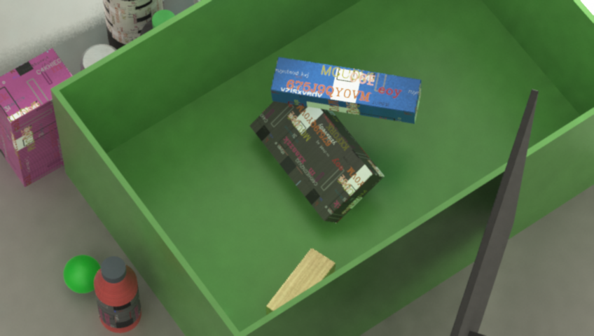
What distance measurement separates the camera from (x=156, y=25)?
300.2 cm

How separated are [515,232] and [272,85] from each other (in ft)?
1.17

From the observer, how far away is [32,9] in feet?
10.43

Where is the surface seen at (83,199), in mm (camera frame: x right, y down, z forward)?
(-272, 40, 3050)

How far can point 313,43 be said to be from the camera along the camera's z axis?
3.15m

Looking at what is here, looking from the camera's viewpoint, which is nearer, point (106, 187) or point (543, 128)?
point (106, 187)

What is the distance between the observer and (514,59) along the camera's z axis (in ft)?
10.31

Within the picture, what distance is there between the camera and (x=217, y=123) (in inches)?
121.97

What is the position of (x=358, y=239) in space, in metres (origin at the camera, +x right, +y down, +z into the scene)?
(0.077, 0.090, 3.022)

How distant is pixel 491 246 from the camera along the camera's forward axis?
262.7 centimetres

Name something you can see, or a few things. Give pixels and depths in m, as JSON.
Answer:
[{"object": "bottle", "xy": [117, 295], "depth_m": 2.876}]

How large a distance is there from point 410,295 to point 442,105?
0.936ft

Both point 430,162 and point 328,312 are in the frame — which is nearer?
point 328,312

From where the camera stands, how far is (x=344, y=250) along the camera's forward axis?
3014mm

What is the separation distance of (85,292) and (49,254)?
0.08 m

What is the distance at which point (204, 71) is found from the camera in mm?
3066

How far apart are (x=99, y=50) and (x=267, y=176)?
27.1 cm
